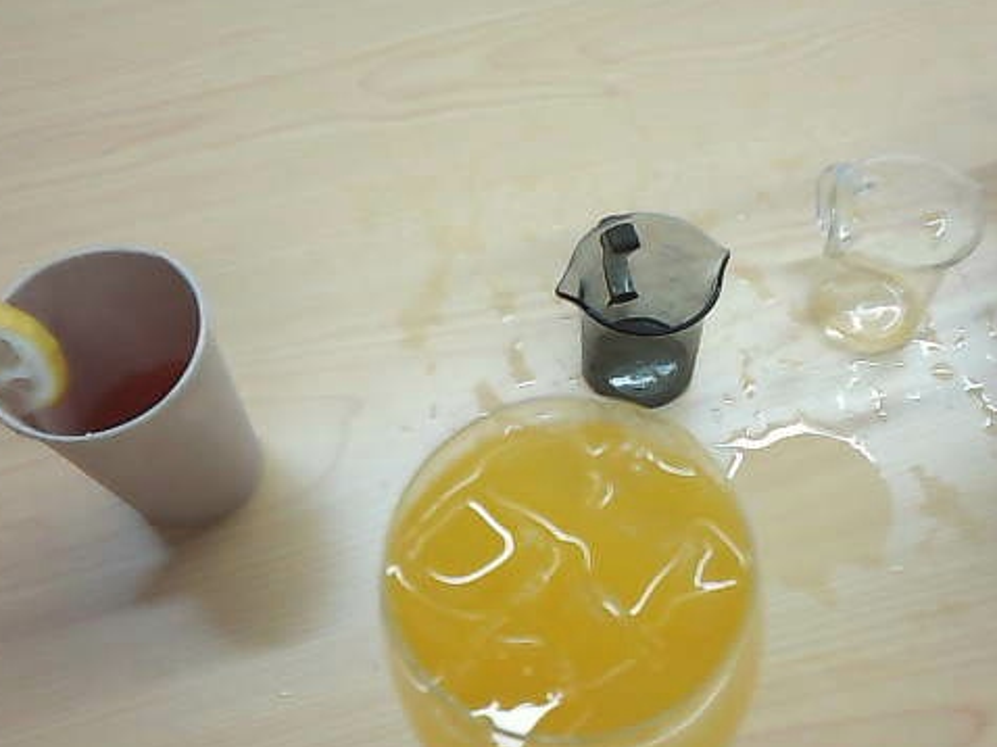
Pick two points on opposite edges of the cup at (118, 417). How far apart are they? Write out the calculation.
Actual size ≈ 10.3 cm
Edges: (58, 259), (159, 524)
Apparent size = √((159 − 58)² + (524 − 259)²) = 284 px
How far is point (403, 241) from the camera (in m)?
0.45
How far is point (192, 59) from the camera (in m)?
0.50
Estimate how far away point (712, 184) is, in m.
0.46
